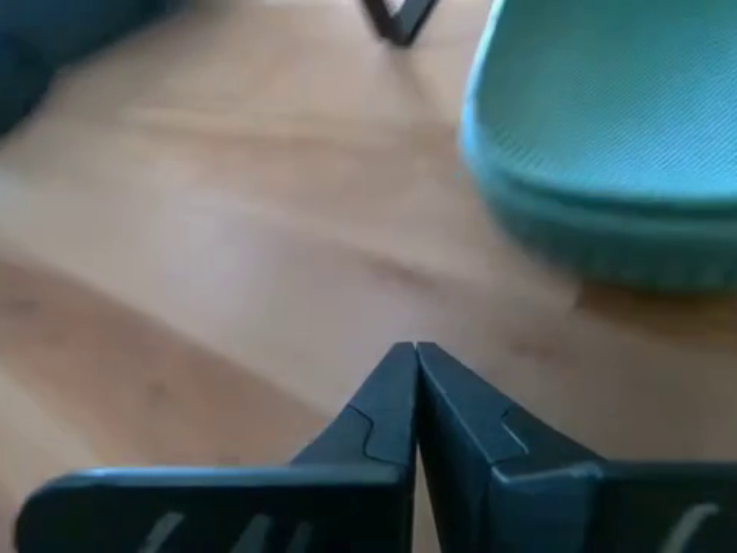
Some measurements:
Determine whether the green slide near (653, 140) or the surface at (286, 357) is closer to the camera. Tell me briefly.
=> The green slide near (653, 140), it seems.
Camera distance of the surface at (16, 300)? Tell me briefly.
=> That's 0.21 m.
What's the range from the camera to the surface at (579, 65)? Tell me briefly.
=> About 0.10 m.
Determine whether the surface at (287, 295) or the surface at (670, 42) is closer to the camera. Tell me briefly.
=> It's the surface at (670, 42).
